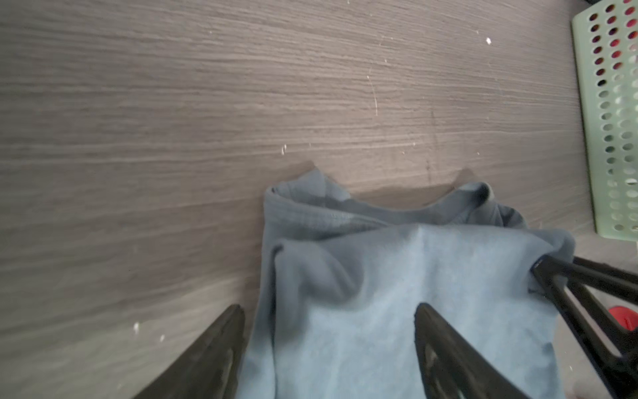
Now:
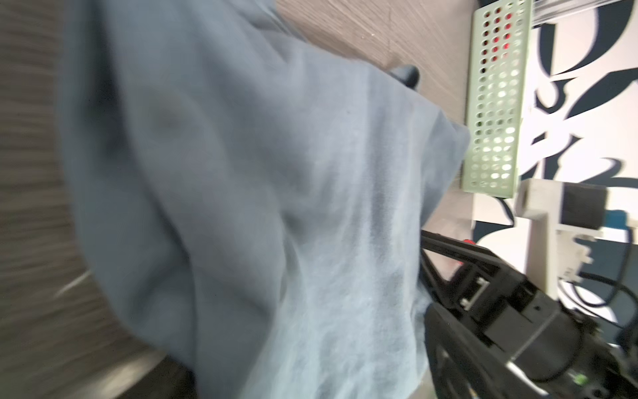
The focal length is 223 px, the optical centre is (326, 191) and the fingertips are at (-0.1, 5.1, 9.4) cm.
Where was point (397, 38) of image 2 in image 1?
[448, 126]
